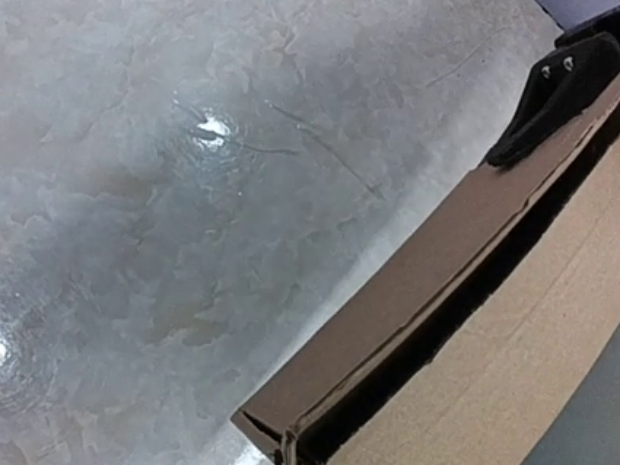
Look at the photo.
quick check: the spot at pixel [9, 51] or the spot at pixel [207, 2] closer to cam? Tell me briefly.
=> Should be the spot at pixel [9, 51].
What's the camera depth reading for the spot at pixel [291, 354] in mm? Tell me briefly.
=> Looks like 310mm.
Of the two, the spot at pixel [419, 353] and the spot at pixel [582, 64], which one is farther back? Answer in a sentence.
=> It's the spot at pixel [582, 64].
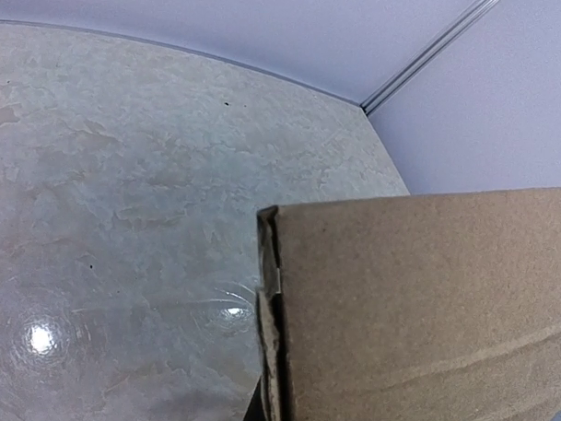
quick check: the spot at pixel [136, 113] or the spot at pixel [380, 25] closer to cam? Tell me briefly.
=> Should be the spot at pixel [136, 113].
What's the camera depth reading for the spot at pixel [514, 393] in mm? Tell me briefly.
=> Looks like 46mm.
Of the two, the spot at pixel [116, 122] and the spot at pixel [309, 46], which one is farther back? Answer in a sentence.
=> It's the spot at pixel [309, 46].
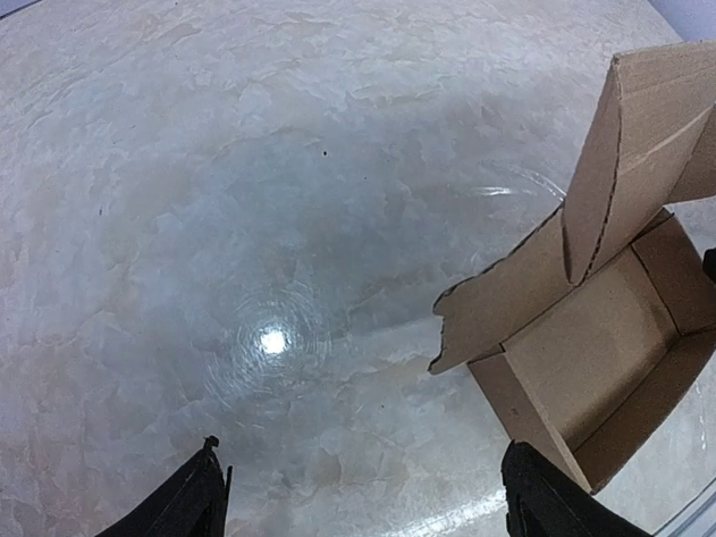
quick check: the spot at pixel [373, 492] or the spot at pixel [462, 221] closer to cam? Tell me briefly.
=> Should be the spot at pixel [373, 492].
What's the camera depth reading for the spot at pixel [207, 526] in mm? Tell me briefly.
=> Looks like 80mm.
Of the two, the spot at pixel [431, 410] and the spot at pixel [81, 117], which one is farther back? Answer in a sentence.
=> It's the spot at pixel [81, 117].
